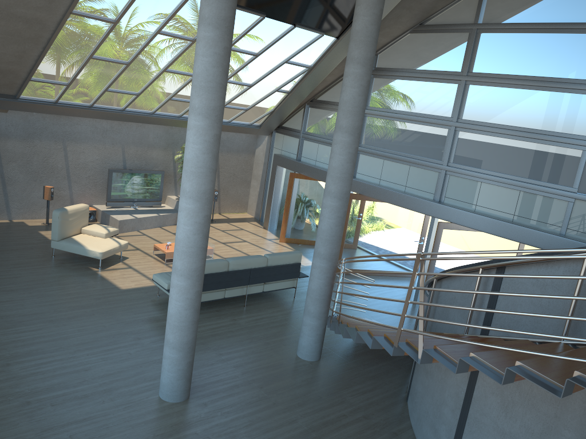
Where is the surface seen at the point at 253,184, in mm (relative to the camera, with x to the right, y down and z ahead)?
(-1313, -1162, 16753)

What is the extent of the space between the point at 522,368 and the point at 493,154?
7.21m

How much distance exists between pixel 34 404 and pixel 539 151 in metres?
8.64

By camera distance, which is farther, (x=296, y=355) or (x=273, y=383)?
(x=296, y=355)

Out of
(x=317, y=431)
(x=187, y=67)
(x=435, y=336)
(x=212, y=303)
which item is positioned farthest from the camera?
(x=187, y=67)

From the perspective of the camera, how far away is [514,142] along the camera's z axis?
928 cm

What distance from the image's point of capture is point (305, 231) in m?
14.2

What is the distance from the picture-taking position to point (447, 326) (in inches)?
226

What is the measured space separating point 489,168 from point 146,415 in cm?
736

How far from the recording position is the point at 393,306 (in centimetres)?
1056

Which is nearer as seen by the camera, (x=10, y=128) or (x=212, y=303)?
(x=212, y=303)

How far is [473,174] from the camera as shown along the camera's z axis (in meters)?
9.81

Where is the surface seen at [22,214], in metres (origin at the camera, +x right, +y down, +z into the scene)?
(-6.66, -0.12, 12.49)

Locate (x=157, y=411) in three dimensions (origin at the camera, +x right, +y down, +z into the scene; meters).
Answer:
(-1.60, 2.26, 5.98)

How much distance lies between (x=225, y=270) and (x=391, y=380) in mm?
3341

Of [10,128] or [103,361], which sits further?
[10,128]

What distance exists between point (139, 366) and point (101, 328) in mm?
1254

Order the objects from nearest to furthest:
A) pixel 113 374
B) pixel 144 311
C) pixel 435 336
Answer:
pixel 435 336, pixel 113 374, pixel 144 311

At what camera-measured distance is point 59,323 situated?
770 centimetres

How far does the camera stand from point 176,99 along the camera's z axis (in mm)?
12125

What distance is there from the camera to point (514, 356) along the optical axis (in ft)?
11.6

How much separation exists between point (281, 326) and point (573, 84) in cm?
640

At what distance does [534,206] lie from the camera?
9.07 meters
